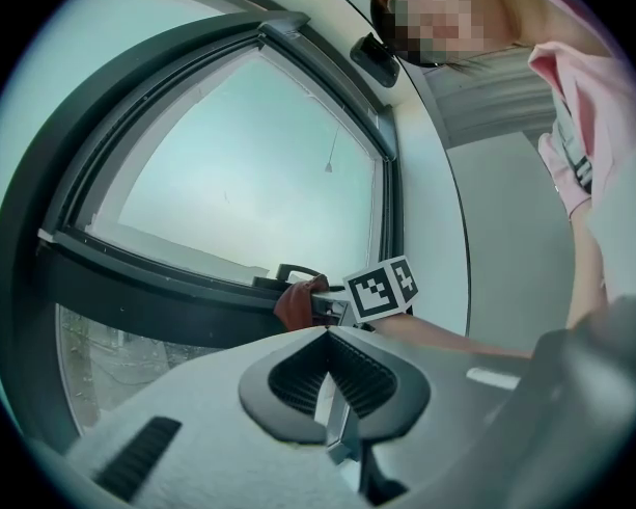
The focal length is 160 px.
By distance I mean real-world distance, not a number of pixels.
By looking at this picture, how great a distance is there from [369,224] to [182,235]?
24.22 inches

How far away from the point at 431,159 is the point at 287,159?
0.753 m

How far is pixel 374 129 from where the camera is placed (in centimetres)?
56.3

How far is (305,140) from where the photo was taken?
434 mm

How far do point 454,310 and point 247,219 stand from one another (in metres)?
0.692

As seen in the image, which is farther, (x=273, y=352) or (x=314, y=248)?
(x=314, y=248)

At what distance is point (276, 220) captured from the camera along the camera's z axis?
36.0cm

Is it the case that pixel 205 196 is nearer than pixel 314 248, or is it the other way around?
pixel 205 196

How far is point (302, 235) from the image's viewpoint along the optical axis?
40.6 centimetres

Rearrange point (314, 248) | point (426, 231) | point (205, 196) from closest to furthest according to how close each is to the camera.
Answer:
point (205, 196)
point (314, 248)
point (426, 231)

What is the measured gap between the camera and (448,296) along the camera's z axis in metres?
0.454

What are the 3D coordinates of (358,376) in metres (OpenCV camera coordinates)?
(0.023, 0.070, 0.075)

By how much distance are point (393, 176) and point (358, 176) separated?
247 millimetres

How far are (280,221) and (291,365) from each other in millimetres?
335

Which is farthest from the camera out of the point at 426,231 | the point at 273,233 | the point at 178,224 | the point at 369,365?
the point at 426,231

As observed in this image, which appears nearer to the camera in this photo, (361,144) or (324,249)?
(324,249)

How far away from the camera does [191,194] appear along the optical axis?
0.244m

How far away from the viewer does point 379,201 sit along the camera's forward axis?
674 millimetres

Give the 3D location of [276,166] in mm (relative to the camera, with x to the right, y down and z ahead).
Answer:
(-107, -225, 367)

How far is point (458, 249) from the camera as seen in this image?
0.472 m

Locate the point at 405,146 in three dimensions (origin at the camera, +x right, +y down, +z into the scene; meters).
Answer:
(0.519, -0.648, 0.757)

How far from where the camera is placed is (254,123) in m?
0.327

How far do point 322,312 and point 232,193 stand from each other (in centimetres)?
29.3
